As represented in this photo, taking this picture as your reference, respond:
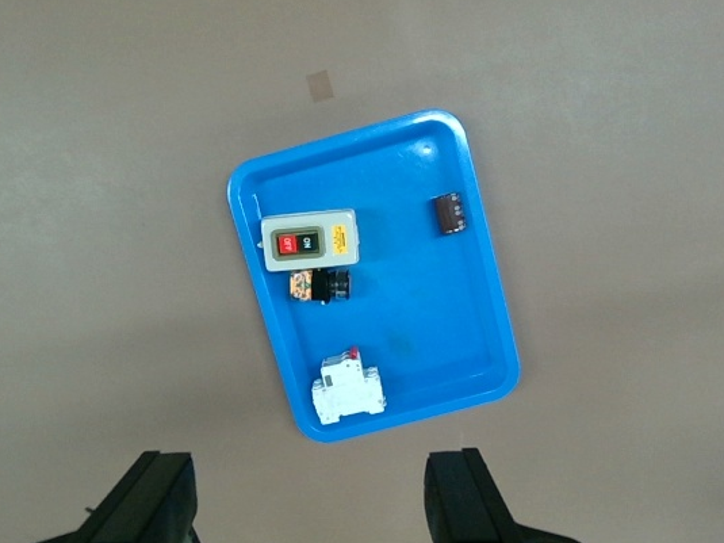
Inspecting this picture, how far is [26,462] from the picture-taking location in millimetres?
634

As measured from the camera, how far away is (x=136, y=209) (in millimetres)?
591

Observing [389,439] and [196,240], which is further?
[389,439]

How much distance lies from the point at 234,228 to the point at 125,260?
135 mm

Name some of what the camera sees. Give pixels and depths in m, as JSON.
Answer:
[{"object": "blue tray", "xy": [374, 427], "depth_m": 0.601}]

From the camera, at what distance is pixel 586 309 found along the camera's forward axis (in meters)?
0.617

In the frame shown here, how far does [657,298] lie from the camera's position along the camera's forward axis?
61.6cm

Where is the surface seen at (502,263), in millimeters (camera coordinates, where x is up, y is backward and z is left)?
(9, -608, -161)

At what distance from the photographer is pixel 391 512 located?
0.651 meters

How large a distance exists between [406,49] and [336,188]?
168 mm

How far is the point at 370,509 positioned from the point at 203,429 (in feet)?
0.754

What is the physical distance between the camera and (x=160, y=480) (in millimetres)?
169

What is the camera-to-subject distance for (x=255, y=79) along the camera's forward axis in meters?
0.573

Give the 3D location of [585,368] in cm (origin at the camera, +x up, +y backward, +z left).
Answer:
(-11.6, -62.7, -26.5)

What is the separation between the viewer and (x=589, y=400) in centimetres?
63.3

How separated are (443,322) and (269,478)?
0.946 ft

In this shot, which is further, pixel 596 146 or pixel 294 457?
pixel 294 457

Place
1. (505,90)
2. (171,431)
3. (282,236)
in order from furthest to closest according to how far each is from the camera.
(171,431)
(505,90)
(282,236)
